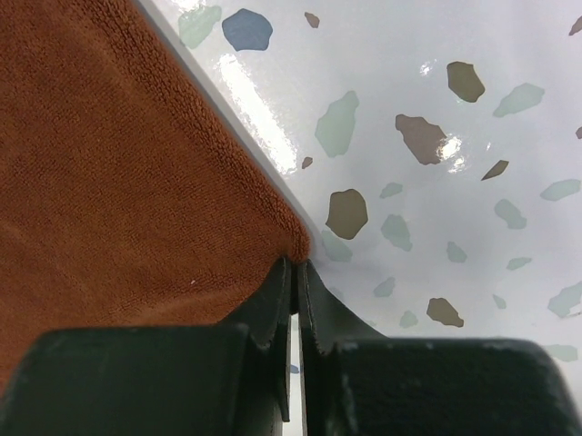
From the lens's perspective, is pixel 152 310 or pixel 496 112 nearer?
pixel 496 112

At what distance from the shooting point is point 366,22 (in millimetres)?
104

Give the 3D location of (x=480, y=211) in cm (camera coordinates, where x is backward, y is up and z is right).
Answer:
(-12.6, 0.4, 6.5)

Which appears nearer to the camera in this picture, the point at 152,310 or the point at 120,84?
the point at 120,84

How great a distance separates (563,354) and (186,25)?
194 millimetres

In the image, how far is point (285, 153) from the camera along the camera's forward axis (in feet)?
0.421

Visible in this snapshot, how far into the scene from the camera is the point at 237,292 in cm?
15.5

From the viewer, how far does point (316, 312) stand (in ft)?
0.288

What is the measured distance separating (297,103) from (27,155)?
0.109 meters

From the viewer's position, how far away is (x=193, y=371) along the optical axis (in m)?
0.031

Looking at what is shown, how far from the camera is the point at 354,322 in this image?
8.2cm

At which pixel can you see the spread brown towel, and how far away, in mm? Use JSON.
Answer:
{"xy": [119, 182], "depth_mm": 139}

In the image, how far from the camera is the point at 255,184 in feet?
0.434

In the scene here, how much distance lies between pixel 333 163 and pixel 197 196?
5.3 cm

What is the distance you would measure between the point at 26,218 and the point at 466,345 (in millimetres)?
180

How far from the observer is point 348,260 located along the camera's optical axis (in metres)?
0.146

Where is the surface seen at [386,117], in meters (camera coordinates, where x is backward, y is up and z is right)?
(-0.116, 0.035, 0.029)
